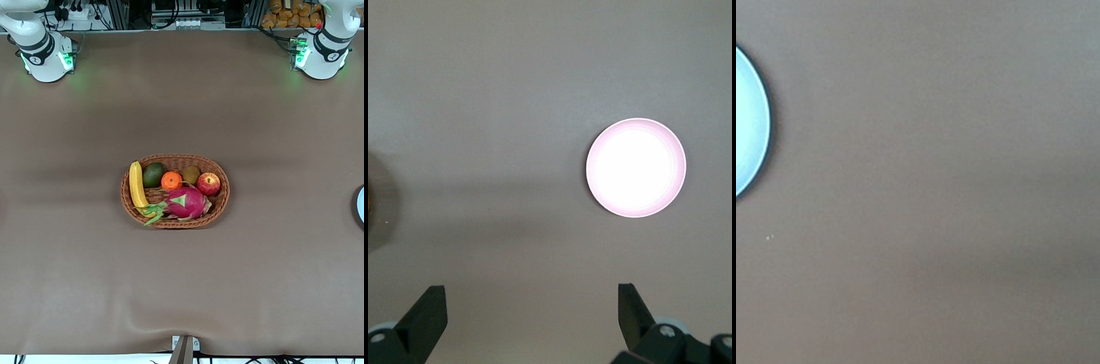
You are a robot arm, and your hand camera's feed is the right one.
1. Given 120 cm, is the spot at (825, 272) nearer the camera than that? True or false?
True.
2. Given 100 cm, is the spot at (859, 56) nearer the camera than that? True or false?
True.
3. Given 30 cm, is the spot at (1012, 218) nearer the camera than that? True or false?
False.
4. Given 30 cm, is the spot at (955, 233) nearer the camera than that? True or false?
False.
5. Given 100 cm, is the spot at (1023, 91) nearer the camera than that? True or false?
True.
